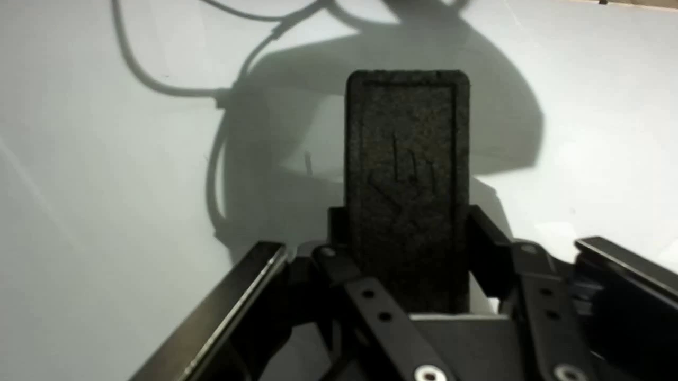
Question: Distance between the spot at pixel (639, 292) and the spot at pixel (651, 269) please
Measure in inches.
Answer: 0.6 inches.

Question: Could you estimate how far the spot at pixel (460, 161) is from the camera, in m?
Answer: 0.161 metres.

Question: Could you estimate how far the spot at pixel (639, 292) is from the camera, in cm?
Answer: 10.3 centimetres.

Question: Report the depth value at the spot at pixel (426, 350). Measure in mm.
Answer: 74 millimetres.

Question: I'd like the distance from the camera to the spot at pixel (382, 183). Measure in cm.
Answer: 16.1 centimetres.

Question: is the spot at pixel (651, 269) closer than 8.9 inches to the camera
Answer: Yes.

